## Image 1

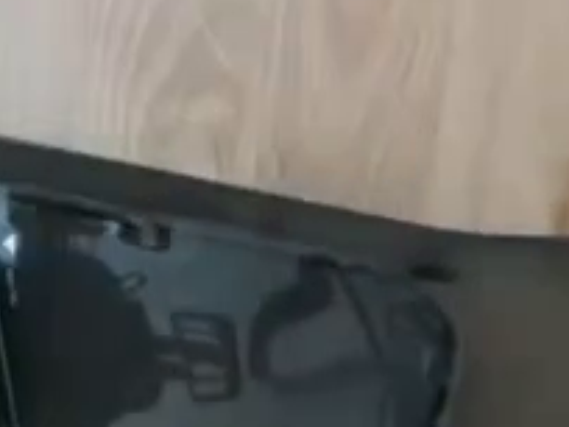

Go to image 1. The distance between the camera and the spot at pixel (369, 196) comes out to 9.6 inches.
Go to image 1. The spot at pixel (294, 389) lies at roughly 9.2 inches from the camera.
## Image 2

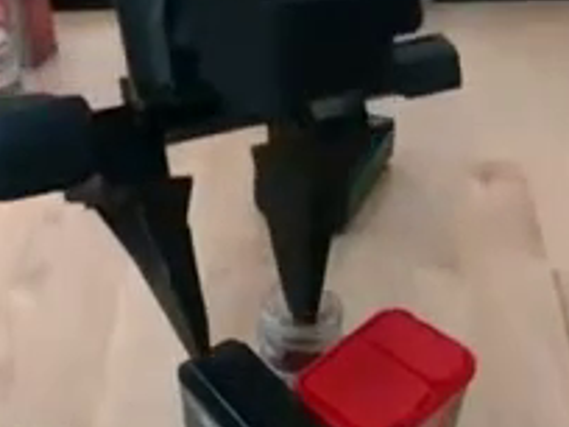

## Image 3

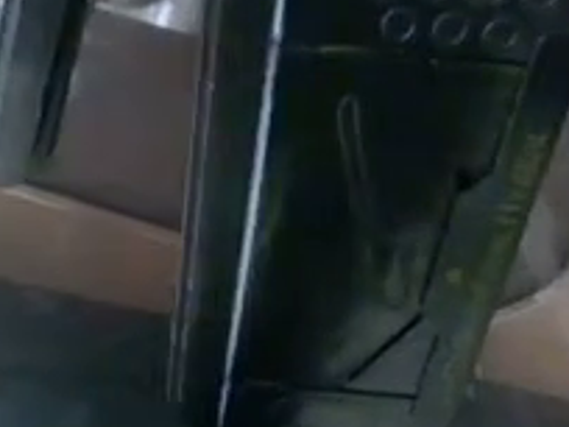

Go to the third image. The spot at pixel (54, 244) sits 7.1 inches from the camera.
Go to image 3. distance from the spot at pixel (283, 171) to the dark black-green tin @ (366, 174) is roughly 0.3 inches
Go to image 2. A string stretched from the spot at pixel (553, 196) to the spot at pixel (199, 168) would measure 8.4 inches.
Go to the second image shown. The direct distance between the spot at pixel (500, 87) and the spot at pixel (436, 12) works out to 4.5 inches.
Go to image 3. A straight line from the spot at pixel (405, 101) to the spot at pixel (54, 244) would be 4.4 inches long.
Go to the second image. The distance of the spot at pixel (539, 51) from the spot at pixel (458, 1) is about 3.5 inches.
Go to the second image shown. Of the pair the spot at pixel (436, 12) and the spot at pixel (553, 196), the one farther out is the spot at pixel (436, 12).
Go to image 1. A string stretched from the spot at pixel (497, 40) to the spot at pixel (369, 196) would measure 2.1 inches.
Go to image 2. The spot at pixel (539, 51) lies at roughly 27.6 inches from the camera.
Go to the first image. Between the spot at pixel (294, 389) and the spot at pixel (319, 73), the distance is 3.2 inches.
